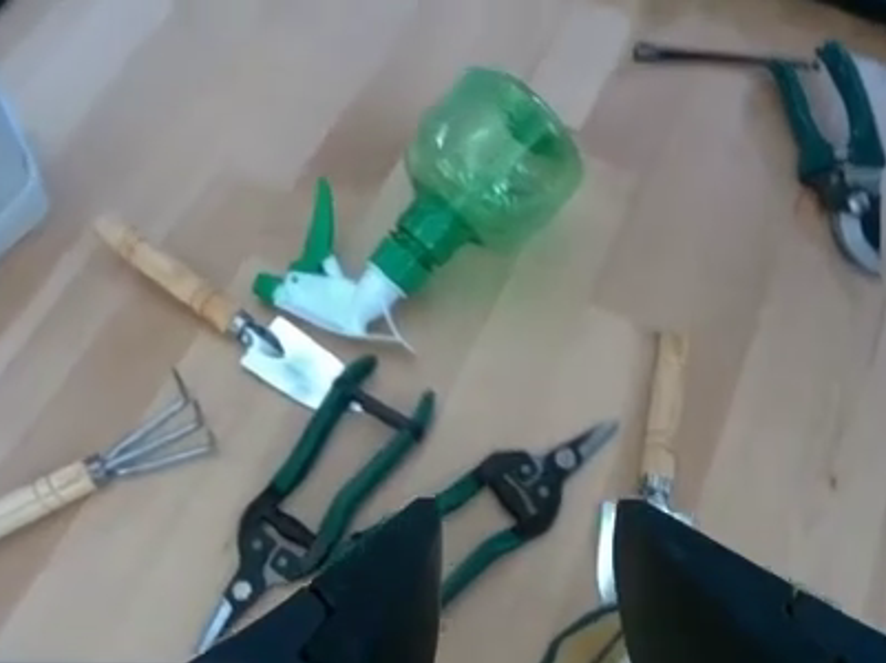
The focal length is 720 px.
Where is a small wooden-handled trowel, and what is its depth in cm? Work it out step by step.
Position in the image: (199, 299)
Endpoints: (94, 223), (327, 387)
Size in pixels = sqrt((327 - 94)^2 + (387 - 223)^2) = 285 px
Actual size: about 15.4 cm
Distance = focal length * actual size / size in pixels = 720 * 15.4 / 285 = 38.9 cm
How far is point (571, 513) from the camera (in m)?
0.366
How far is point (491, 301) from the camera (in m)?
0.408
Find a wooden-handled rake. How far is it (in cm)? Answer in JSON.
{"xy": [45, 498], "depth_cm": 34.0}
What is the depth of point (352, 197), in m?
0.428
